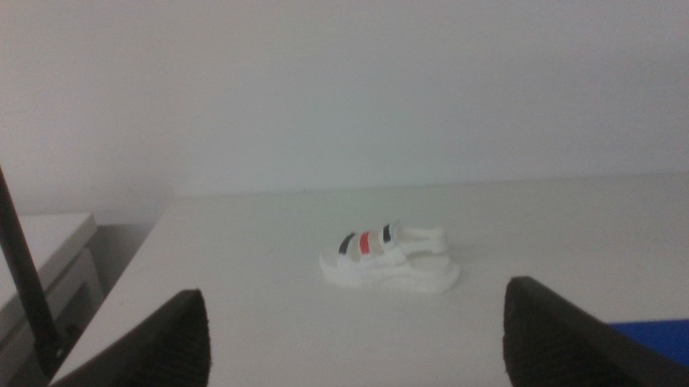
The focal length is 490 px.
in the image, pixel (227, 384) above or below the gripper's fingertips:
Below.
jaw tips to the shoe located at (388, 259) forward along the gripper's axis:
29.1 cm.
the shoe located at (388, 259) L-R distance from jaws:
3.6 cm to the right.
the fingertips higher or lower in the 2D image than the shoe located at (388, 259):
Lower.
